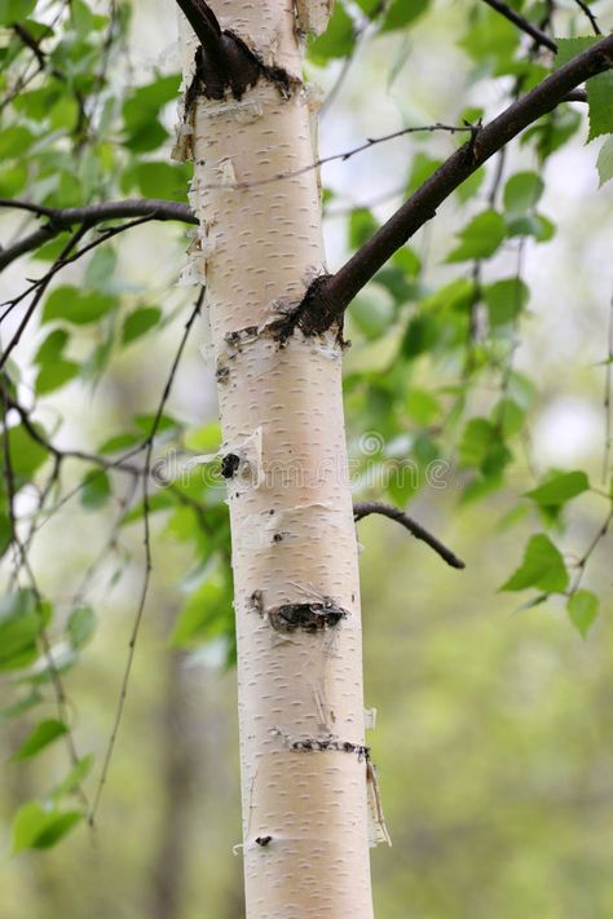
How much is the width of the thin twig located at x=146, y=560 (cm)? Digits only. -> 0.3
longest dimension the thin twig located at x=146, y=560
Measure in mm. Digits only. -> 420
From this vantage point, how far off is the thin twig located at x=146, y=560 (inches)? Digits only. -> 51.4
